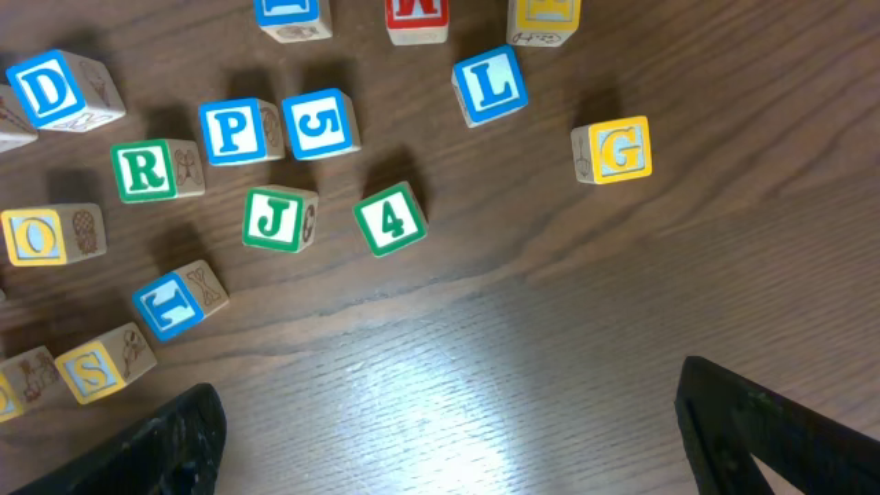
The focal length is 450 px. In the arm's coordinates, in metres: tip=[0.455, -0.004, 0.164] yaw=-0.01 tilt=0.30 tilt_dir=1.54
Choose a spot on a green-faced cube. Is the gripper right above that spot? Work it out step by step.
Green-faced cube: pixel (157, 165)
Spot straight below the gripper: (435, 267)
Offset right in the picture ≈ -0.141 m
Offset up in the picture ≈ 0.057 m
Picture right, in the arm's axes = (cos(yaw), sin(yaw)) = (cos(-0.01), sin(-0.01)) = (1.000, -0.010)
Picture up, in the arm's axes = (-sin(yaw), cos(yaw)) = (0.010, 1.000)
Move = offset right × picture right + offset up × picture up = -0.141 × (1.000, -0.010) + 0.057 × (0.010, 1.000) = (-0.140, 0.058) m
Target = tip + move = (0.455, -0.004) + (-0.140, 0.058) = (0.315, 0.054) m
Length of the move = √((-0.140)² + 0.058²) = 0.152 m
Lined up (within 0.02 m)? 0.152 ≥ 0.02, so no
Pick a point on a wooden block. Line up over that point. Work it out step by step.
Wooden block: pixel (52, 234)
Spot straight below the gripper: (435, 267)
Offset right in the picture ≈ -0.199 m
Offset up in the picture ≈ 0.021 m
Picture right, in the arm's axes = (cos(yaw), sin(yaw)) = (cos(-0.01), sin(-0.01)) = (1.000, -0.010)
Picture up, in the arm's axes = (-sin(yaw), cos(yaw)) = (0.010, 1.000)
Move = offset right × picture right + offset up × picture up = -0.199 × (1.000, -0.010) + 0.021 × (0.010, 1.000) = (-0.199, 0.023) m
Target = tip + move = (0.455, -0.004) + (-0.199, 0.023) = (0.256, 0.019) m
Length of the move = √((-0.199)² + 0.023²) = 0.200 m
Lined up already (within 0.02 m)? 0.200 ≥ 0.02, so no
